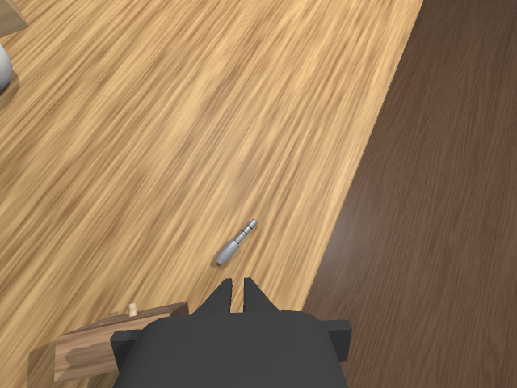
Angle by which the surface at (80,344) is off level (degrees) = 0
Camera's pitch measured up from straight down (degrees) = 17
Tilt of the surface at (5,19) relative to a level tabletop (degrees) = 90
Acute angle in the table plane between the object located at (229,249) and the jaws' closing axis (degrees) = 47
